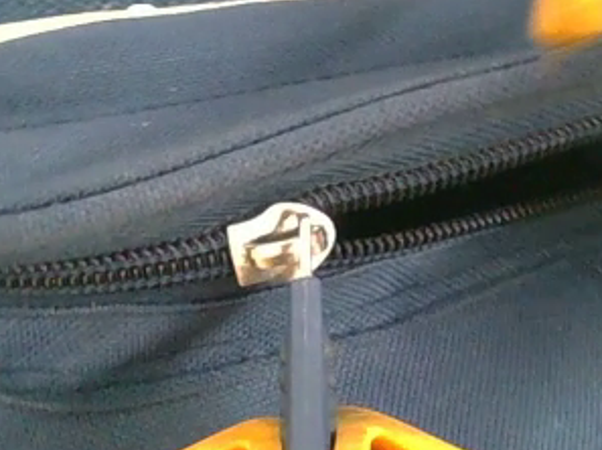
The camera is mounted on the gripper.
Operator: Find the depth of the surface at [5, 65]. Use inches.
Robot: 5.1
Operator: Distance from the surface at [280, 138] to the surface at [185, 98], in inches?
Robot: 0.8
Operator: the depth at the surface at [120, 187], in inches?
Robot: 4.6
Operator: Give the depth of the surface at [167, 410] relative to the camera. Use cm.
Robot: 13.6
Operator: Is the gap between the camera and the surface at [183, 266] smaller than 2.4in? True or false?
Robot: false
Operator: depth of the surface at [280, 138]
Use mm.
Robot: 120
